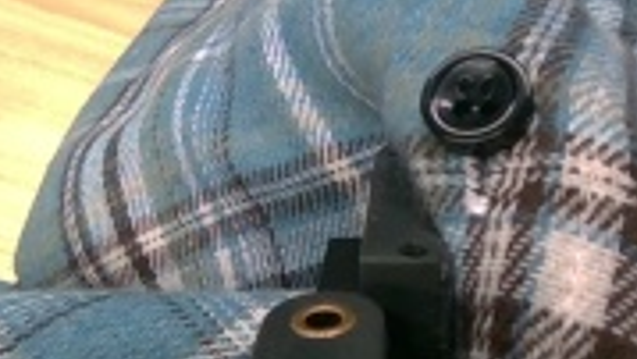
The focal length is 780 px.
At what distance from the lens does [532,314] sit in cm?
7.3

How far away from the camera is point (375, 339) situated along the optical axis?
0.226 feet

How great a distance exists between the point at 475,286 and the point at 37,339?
53 mm

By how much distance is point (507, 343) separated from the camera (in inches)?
2.87

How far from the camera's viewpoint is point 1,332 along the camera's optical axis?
0.10 metres

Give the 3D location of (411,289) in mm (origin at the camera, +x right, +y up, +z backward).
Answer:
(9, -11, -76)

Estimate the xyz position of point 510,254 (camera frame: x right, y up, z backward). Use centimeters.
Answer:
(2.0, -0.8, -7.8)

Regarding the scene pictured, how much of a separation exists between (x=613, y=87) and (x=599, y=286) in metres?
0.03

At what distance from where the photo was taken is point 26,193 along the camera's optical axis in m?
0.28

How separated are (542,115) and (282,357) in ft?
0.13

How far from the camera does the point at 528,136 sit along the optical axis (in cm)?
8.5

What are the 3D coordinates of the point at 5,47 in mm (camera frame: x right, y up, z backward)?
(-120, 52, -319)

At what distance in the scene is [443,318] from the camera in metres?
0.08

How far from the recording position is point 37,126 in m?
0.29

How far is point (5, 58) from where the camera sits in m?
0.32
